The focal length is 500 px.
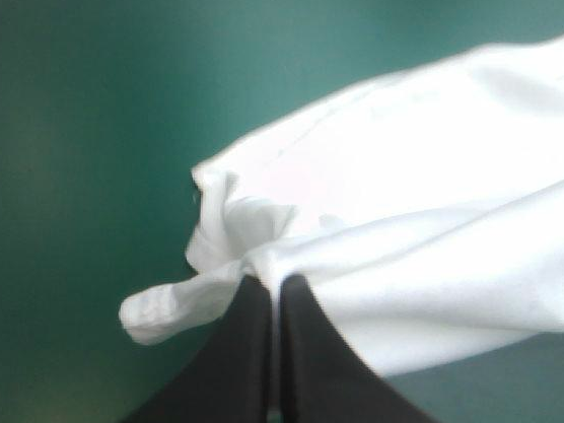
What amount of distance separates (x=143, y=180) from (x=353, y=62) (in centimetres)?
17.9

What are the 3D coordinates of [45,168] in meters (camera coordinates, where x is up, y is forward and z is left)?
(0.030, 0.350, 0.166)

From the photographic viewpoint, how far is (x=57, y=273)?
32.7cm

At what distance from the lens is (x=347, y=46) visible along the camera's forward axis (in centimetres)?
38.3

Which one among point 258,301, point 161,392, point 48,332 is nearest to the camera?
point 161,392

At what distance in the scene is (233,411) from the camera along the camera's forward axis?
6.7cm

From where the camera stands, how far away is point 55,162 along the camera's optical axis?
13.83 inches

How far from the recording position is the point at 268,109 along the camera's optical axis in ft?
1.192

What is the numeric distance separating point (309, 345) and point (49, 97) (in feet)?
1.150

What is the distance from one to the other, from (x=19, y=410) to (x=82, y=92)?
8.47 inches

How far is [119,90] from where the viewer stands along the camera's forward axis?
1.209 feet

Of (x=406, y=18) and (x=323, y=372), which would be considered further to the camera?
(x=406, y=18)

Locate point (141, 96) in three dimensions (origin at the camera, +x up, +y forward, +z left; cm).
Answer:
(8.5, 36.6, 10.4)

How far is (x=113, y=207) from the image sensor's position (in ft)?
1.113

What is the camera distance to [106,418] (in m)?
0.298

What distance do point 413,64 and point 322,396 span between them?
0.348 metres

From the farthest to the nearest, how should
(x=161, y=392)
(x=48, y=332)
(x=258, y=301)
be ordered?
(x=48, y=332), (x=258, y=301), (x=161, y=392)

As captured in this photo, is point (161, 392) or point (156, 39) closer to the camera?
point (161, 392)

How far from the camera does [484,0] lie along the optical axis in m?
0.400

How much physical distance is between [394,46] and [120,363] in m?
0.296

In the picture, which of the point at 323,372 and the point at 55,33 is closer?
the point at 323,372

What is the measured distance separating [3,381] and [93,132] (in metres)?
0.169

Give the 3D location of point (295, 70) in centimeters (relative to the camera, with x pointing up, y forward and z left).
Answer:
(10.7, 37.5, -1.0)
